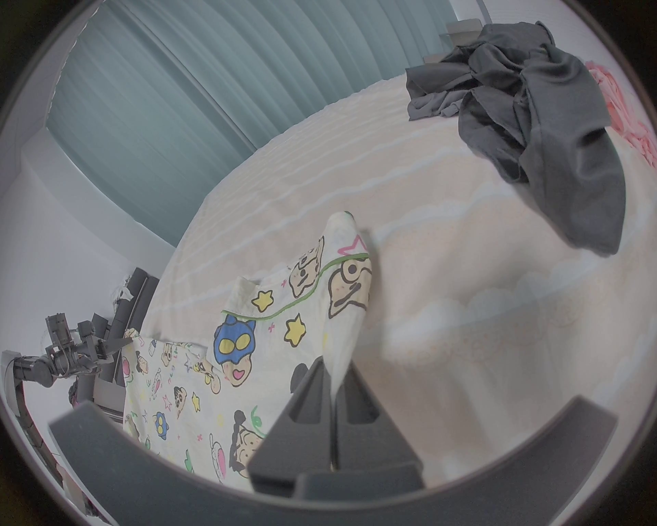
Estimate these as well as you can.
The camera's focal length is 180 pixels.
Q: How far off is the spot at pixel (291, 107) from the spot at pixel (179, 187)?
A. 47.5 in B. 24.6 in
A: A
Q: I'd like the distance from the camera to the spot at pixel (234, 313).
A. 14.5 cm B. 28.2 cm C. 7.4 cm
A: A
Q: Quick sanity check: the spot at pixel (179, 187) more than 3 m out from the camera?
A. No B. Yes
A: A
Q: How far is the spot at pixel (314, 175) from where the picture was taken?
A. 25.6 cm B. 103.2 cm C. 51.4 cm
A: A
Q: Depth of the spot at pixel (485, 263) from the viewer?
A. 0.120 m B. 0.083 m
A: B
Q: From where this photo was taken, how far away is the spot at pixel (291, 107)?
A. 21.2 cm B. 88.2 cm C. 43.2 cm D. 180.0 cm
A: B
